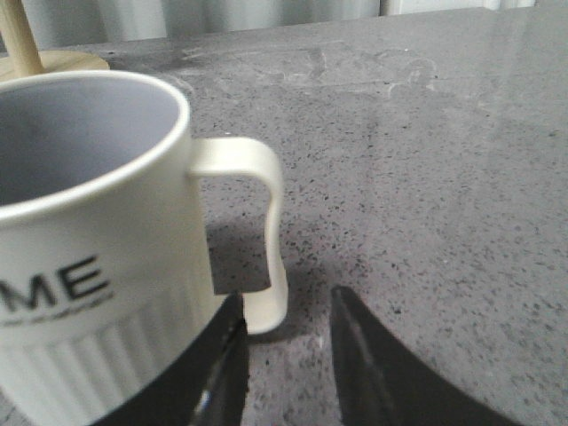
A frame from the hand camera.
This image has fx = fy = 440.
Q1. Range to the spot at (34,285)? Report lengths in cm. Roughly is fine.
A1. It's roughly 10 centimetres from the lens.

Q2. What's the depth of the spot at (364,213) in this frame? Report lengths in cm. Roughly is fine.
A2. 24 centimetres.

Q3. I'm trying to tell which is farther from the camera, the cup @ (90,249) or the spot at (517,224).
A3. The spot at (517,224), it's more distant.

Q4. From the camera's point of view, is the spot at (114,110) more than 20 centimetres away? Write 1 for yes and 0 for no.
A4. 0

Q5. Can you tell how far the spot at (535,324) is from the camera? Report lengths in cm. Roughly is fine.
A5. 18 centimetres.

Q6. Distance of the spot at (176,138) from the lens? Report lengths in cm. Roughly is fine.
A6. Roughly 11 centimetres.

